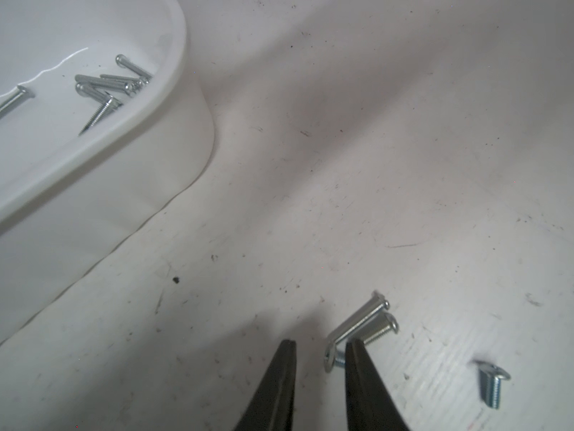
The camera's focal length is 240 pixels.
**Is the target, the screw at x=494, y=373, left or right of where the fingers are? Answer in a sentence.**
It's right for the screw at x=494, y=373.

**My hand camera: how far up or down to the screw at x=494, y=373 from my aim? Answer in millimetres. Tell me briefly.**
Approximately 26 mm down.

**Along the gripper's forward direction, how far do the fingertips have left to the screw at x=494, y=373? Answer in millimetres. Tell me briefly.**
Estimated 6 mm.

